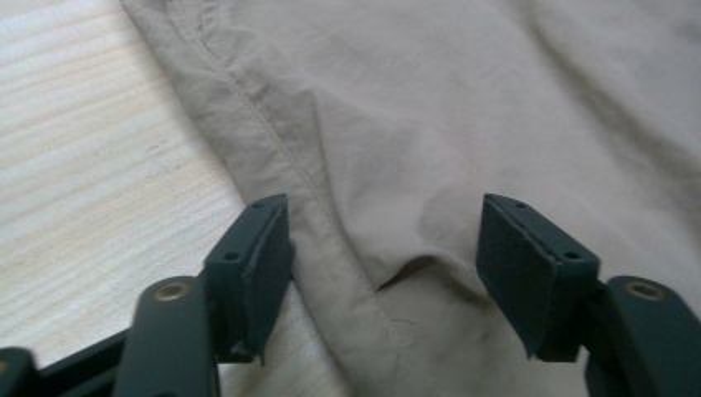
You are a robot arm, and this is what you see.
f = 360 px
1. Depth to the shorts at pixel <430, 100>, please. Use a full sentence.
The distance between the lens and the shorts at pixel <430, 100> is 143 mm.
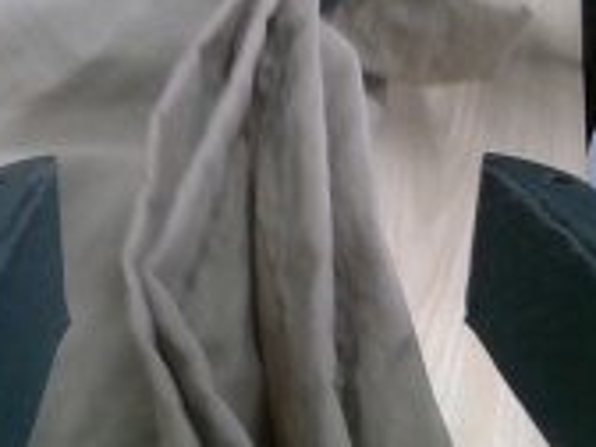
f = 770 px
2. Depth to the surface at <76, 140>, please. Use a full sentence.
The distance between the lens and the surface at <76, 140> is 199 mm.
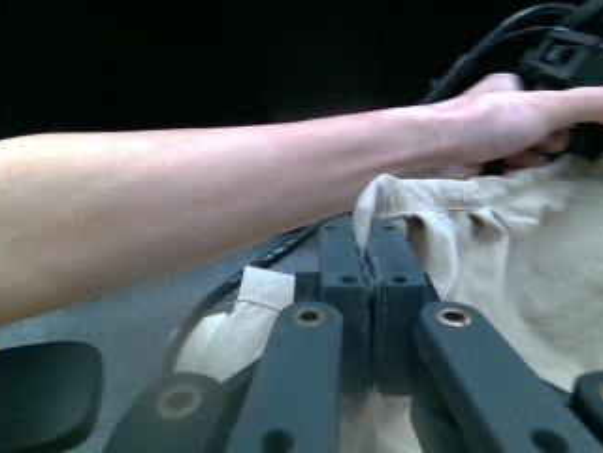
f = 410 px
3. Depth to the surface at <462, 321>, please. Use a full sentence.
The distance between the lens and the surface at <462, 321> is 69 mm.
